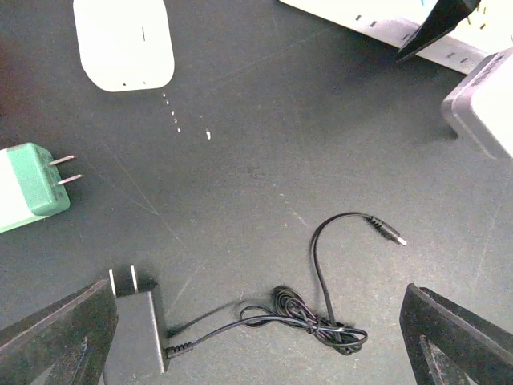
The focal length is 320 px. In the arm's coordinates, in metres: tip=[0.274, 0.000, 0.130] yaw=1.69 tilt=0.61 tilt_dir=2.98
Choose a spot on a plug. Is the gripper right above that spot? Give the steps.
Plug: at (33, 192)
Where the gripper would land: (225, 267)
Offset right in the picture ≈ -0.110 m
Offset up in the picture ≈ 0.044 m
Picture right, in the arm's axes = (cos(yaw), sin(yaw)) = (cos(1.69), sin(1.69)) = (-0.119, 0.993)
Picture up, in the arm's axes = (-sin(yaw), cos(yaw)) = (-0.993, -0.119)
Move = offset right * picture right + offset up * picture up = -0.110 * (-0.119, 0.993) + 0.044 * (-0.993, -0.119) = (-0.031, -0.114) m
Target = tip + move = (0.274, 0.000) + (-0.031, -0.114) = (0.243, -0.114) m
Distance to move = sqrt((-0.031)^2 + (-0.114)^2) = 0.118 m
Lined up (within 0.02 m)? 0.118 >= 0.02, so no
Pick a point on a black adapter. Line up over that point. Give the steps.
Black adapter: at (136, 357)
Where the gripper would land: (225, 267)
Offset right in the picture ≈ -0.051 m
Offset up in the picture ≈ -0.047 m
Picture right, in the arm's axes = (cos(yaw), sin(yaw)) = (cos(1.69), sin(1.69)) = (-0.119, 0.993)
Picture up, in the arm's axes = (-sin(yaw), cos(yaw)) = (-0.993, -0.119)
Move = offset right * picture right + offset up * picture up = -0.051 * (-0.119, 0.993) + (-0.047) * (-0.993, -0.119) = (0.053, -0.045) m
Target = tip + move = (0.274, 0.000) + (0.053, -0.045) = (0.327, -0.045) m
Distance to move = sqrt(0.053^2 + (-0.045)^2) = 0.070 m
Already lined up (within 0.02 m)? 0.070 >= 0.02, so no
